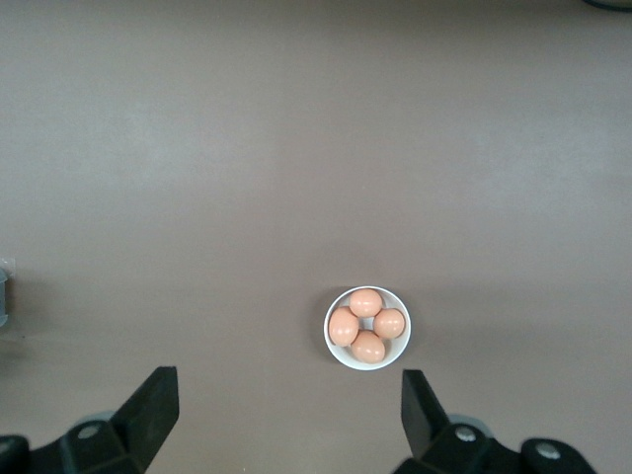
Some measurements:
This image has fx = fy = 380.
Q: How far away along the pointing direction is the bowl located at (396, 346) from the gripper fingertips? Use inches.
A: 13.9 in.
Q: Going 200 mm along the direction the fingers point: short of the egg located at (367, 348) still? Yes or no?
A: Yes.
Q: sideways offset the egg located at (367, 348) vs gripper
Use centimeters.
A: Right by 8.0 cm.
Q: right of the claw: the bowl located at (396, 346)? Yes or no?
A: Yes.
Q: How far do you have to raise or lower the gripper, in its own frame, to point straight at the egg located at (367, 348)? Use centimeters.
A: Down by 12.5 cm.
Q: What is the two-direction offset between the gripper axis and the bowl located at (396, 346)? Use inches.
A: Right by 4.8 in and down by 5.2 in.
